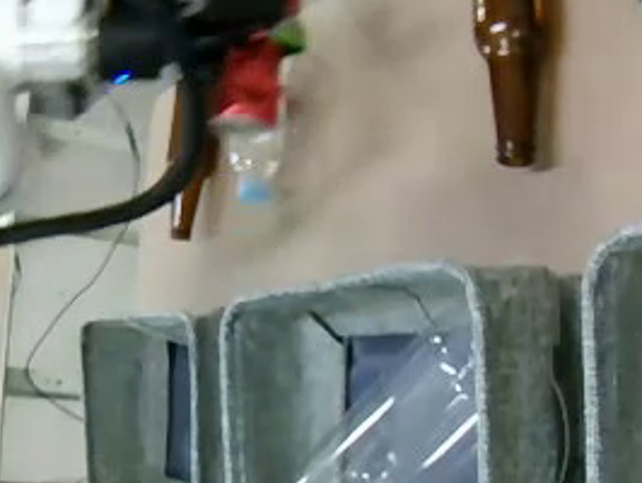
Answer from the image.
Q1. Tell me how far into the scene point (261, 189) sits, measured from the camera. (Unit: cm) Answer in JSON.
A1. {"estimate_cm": 87.4}

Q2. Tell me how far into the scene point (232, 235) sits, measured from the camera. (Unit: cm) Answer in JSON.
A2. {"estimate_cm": 95.4}

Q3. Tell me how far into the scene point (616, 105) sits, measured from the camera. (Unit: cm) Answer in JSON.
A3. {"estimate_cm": 54.0}

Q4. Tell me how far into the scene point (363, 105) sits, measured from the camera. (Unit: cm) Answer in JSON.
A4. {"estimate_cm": 77.9}

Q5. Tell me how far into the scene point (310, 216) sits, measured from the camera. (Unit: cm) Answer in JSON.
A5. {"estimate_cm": 82.9}

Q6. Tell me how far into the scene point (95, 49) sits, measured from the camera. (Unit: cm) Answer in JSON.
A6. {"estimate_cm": 63.6}

